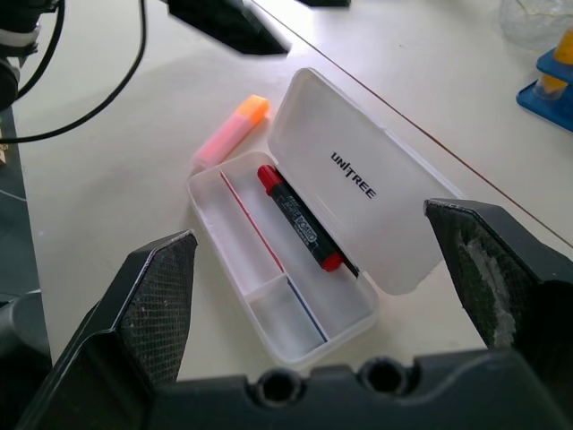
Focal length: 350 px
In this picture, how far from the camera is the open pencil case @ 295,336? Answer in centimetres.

25.8cm

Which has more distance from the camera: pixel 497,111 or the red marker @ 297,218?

pixel 497,111

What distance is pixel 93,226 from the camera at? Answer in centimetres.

32.0cm

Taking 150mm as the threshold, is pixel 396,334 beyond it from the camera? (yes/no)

yes

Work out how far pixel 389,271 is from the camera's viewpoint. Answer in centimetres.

25.8cm

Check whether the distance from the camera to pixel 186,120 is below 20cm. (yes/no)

no

